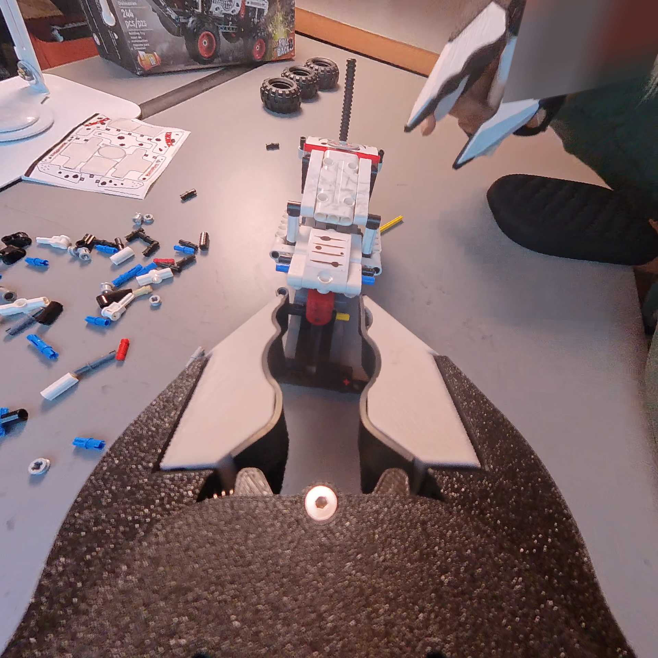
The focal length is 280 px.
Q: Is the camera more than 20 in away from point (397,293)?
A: Nope.
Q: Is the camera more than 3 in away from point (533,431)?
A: Yep.
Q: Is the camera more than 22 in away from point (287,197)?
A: Nope.
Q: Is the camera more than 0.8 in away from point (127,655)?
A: Yep.
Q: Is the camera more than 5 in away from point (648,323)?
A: Yep.
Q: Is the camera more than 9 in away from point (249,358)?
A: Nope.
